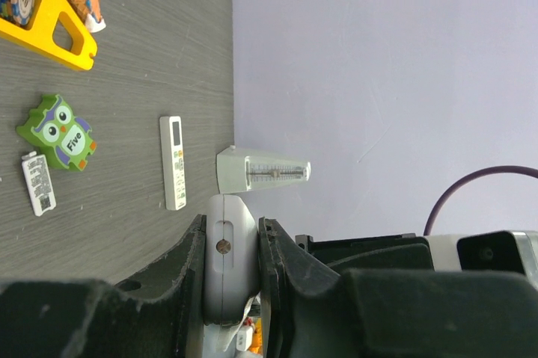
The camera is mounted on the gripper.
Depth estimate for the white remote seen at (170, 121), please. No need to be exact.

Its depth is about 50 centimetres.

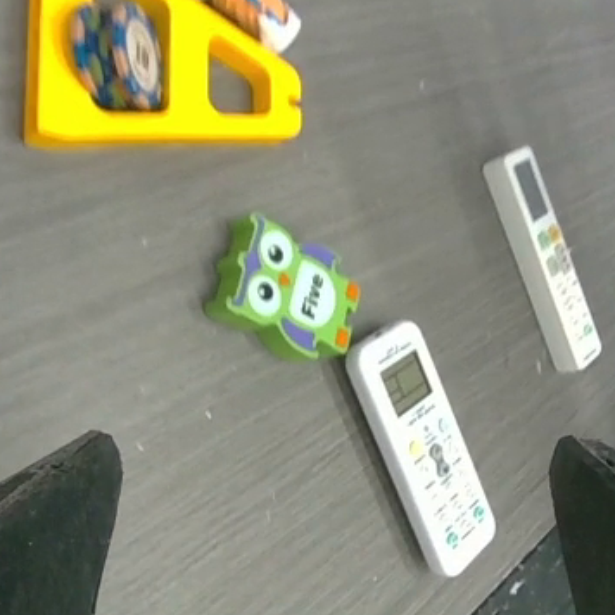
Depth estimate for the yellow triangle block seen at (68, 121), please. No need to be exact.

Its depth is about 28 centimetres.

